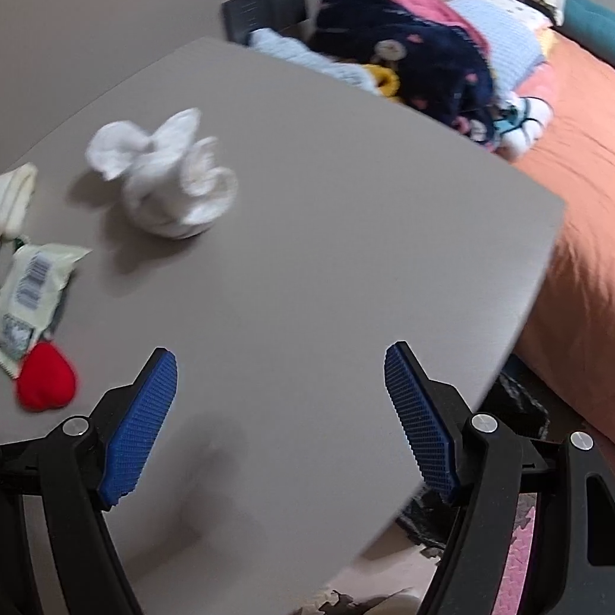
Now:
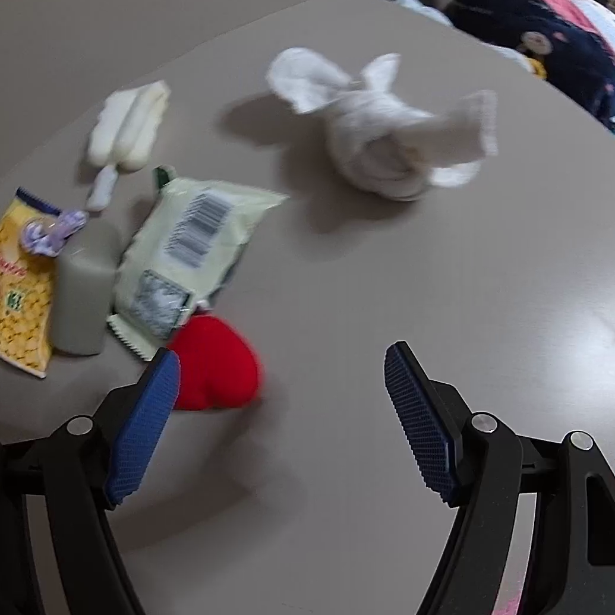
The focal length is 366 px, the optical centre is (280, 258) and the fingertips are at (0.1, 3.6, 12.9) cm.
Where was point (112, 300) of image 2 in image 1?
out of view
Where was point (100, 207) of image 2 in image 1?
out of view
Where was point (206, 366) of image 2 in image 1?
[40, 379]
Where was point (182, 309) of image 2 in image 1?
[30, 339]
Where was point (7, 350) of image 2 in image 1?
out of view
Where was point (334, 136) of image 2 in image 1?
[124, 196]
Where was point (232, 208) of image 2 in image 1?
[52, 264]
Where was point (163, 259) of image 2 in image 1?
[14, 305]
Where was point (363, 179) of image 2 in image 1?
[148, 226]
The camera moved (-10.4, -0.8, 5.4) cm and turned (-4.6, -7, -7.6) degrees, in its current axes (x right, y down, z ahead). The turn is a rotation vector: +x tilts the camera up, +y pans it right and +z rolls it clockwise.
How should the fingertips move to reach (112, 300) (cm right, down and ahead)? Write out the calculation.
In image 1: out of view, so can't triangulate
Depth by eye ≈ 18.1 cm
Right of the camera ≈ -9.1 cm
Down from the camera ≈ 2.2 cm
From the fingertips = (right, down, depth) − fingertips = (-9.1, 2.2, 18.1) − (0.1, 3.6, 12.9) = (-9.2, -1.4, 5.2) cm
Between the fingers? no
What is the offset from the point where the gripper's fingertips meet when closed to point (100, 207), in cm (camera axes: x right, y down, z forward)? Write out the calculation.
In image 1: out of view, so can't triangulate
Depth by eye ≈ 22.2 cm
Right of the camera ≈ -12.0 cm
Down from the camera ≈ -3.4 cm
From the fingertips = (right, down, depth) − fingertips = (-12.0, -3.4, 22.2) − (0.1, 3.6, 12.9) = (-12.1, -7.0, 9.3) cm
Between the fingers? no
